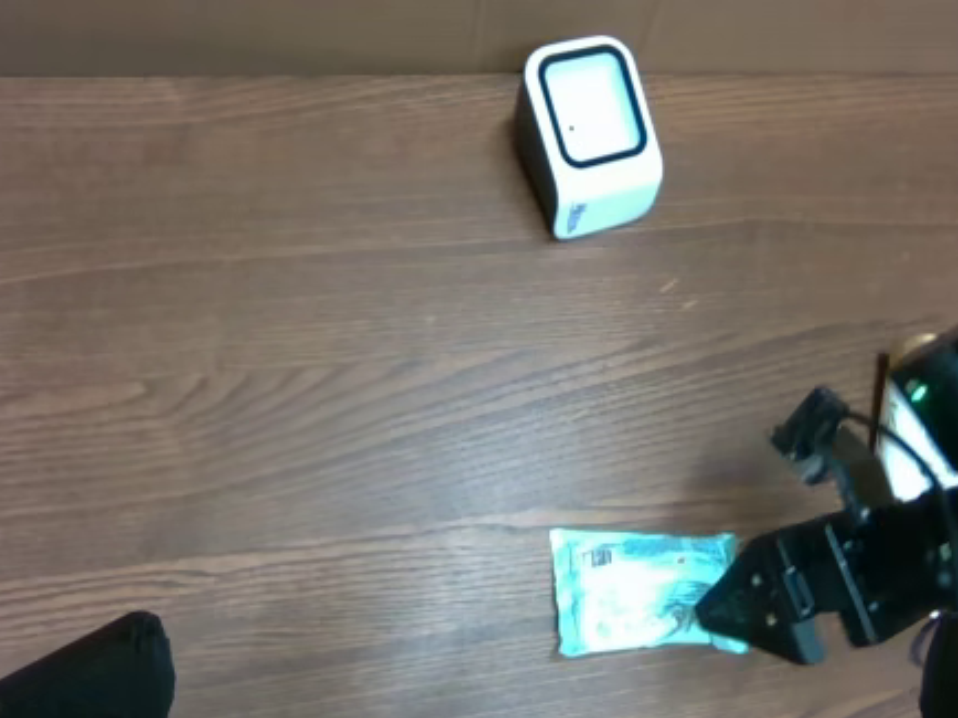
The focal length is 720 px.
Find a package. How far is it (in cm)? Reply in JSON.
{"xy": [636, 577], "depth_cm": 49.0}
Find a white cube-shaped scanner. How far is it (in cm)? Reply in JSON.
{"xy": [588, 146], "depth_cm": 52.8}
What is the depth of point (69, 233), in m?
0.51
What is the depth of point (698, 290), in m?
0.59
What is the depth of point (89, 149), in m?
0.53
